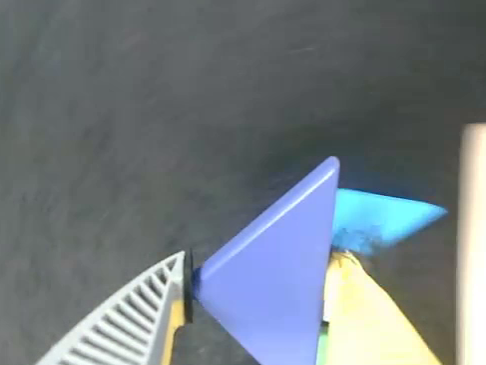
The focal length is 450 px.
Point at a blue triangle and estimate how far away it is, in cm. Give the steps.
Pixel: (259, 286)
Edge pixels: (202, 266), (323, 281)
Size in pixels = sqrt((323 - 202)^2 + (281 - 266)^2) = 122 px
True size: about 3.1 cm
Depth = focal length * true size / size in pixels = 450 * 3.1 / 122 = 11.4 cm
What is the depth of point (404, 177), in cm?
15.4
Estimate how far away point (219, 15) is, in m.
0.155
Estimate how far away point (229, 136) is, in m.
0.157
